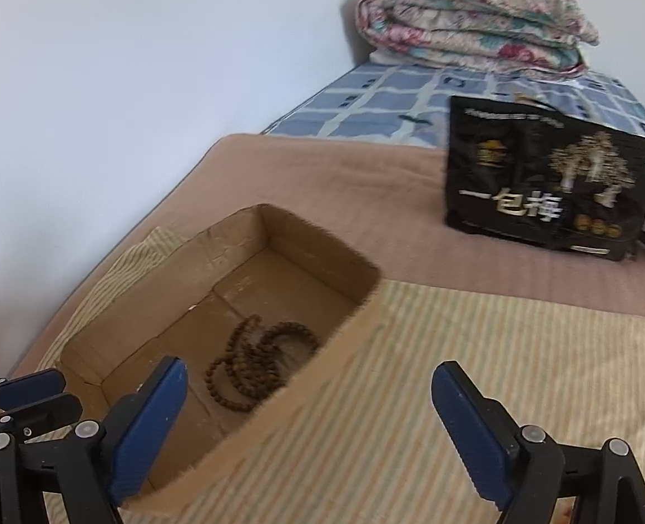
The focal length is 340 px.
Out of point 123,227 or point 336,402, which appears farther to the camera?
point 123,227

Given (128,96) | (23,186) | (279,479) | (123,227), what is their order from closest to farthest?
(279,479) < (23,186) < (128,96) < (123,227)

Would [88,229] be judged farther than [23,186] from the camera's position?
Yes

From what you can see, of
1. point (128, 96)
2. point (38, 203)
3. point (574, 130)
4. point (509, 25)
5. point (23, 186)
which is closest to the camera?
point (574, 130)

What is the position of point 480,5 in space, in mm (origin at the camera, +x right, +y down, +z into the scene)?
(453, -719, 681)

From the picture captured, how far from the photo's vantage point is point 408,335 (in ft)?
0.921

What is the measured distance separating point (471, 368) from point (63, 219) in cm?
51.7

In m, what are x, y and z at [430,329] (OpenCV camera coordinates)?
(0.093, 0.058, 0.281)

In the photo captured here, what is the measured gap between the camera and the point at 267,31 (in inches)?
24.83

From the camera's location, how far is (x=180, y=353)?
0.294 m

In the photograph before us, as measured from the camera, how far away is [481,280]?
0.309 meters

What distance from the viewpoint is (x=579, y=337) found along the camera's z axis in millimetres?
238

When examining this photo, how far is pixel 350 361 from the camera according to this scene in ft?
0.895

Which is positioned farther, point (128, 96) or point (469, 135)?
point (128, 96)

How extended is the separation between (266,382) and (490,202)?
0.916 ft

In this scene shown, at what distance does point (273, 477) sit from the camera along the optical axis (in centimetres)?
21.2

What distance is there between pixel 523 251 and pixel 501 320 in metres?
0.102

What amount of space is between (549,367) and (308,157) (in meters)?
0.441

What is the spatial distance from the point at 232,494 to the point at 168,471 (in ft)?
0.189

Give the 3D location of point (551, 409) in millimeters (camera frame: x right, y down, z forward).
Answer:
(181, 114, 204)

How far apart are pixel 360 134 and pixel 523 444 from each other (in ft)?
1.932

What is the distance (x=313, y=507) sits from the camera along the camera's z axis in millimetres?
192

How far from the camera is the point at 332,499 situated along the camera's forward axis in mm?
195
